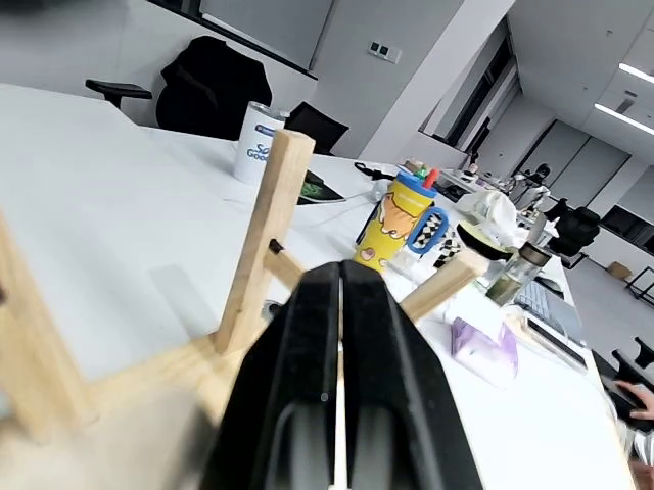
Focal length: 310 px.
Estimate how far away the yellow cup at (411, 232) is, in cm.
59.3
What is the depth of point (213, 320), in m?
0.362
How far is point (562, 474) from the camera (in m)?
0.413
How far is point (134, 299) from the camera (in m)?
0.336
